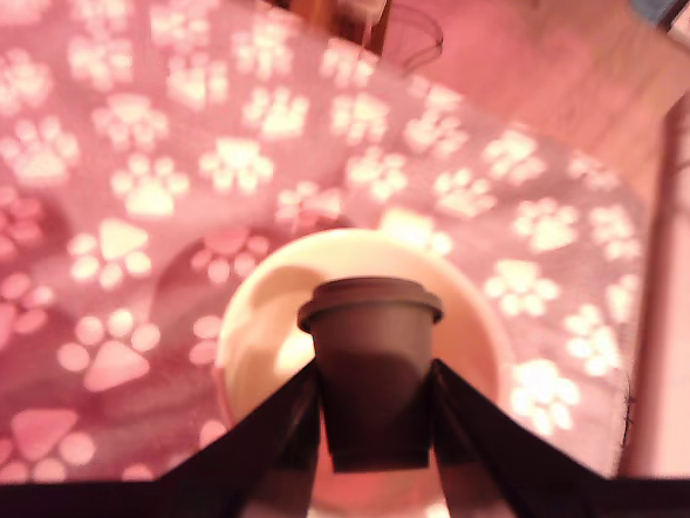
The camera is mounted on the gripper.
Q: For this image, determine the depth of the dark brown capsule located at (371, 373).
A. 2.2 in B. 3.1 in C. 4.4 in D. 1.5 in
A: C
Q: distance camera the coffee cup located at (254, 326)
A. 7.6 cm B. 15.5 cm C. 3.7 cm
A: B
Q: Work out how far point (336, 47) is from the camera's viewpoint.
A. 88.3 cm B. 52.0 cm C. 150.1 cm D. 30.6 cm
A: D
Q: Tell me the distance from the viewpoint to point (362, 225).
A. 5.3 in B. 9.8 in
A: B
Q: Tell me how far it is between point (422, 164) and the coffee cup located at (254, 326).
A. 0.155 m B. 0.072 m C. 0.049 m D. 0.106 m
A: A
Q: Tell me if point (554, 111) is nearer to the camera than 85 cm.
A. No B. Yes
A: A
